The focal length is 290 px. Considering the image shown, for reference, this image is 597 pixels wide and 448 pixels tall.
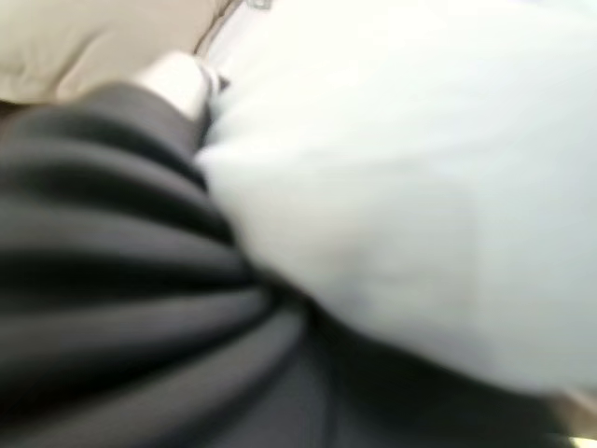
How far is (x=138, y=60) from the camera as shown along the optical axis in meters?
0.405

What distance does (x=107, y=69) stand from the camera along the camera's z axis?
1.316ft

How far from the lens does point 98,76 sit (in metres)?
0.401

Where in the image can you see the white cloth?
(401, 186)

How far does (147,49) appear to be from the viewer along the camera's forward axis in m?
0.410

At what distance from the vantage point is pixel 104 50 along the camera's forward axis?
40.0 cm

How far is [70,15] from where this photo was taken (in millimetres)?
390
